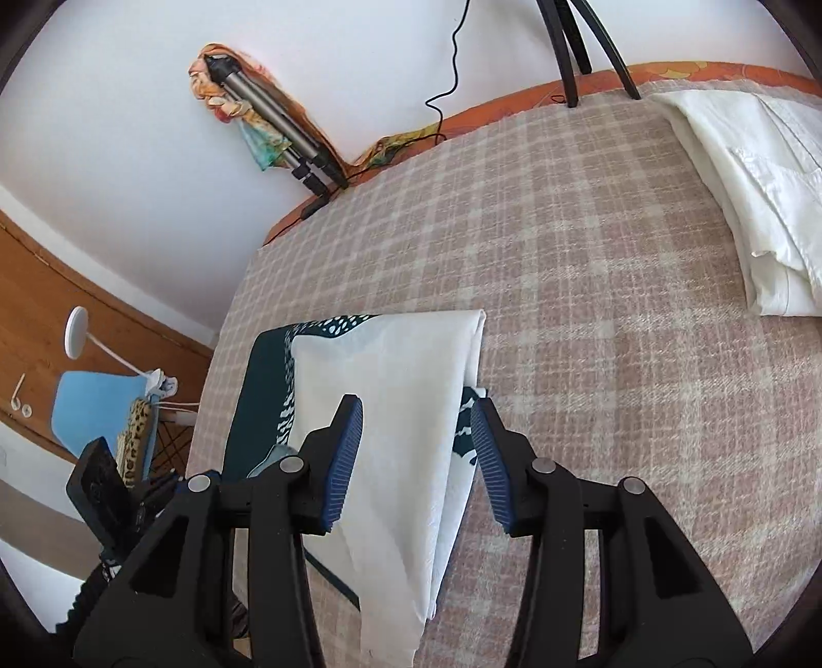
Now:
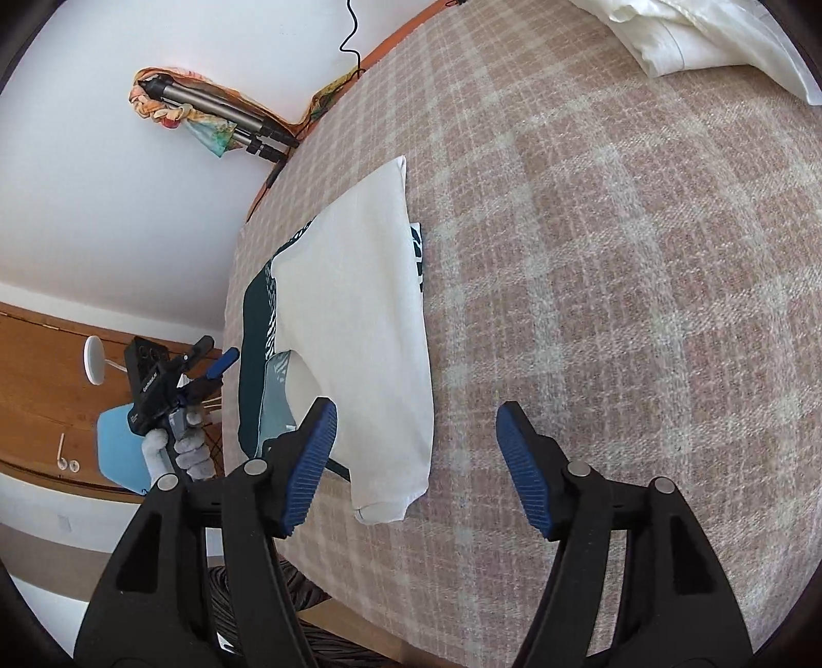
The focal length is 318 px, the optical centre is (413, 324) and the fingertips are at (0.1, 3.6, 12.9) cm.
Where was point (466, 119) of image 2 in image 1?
[569, 280]
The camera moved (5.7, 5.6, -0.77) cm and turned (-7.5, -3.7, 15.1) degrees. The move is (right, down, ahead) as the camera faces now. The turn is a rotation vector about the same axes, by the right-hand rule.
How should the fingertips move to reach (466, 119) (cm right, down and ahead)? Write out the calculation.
Same point in image 1: (569, 280)
Lens distortion: noticeable, but triangulation still works here
With the camera's turn undone = (569, 280) rotated by (7.5, 3.7, -15.1) degrees = (577, 189)
Shift in x = 577 − 466 = 111 px
Pixels from centre = 577 − 413 = 164 px
Depth = (focal length × move right − pixels from centre × move ahead) / shift = (318 × 5.7 − 164 × (-0.77)) / 111 = (1812.6 − (-126.28)) / 111 = 1938.88 / 111 = 17.5 cm
Right of the camera ≈ 3.5 cm
Down from the camera ≈ -13.5 cm
From the fingertips = (right, down, depth) − fingertips = (3.5, -13.5, 17.5) − (0.1, 3.6, 12.9) = (3.4, -17.1, 4.6) cm
Between the fingers? no
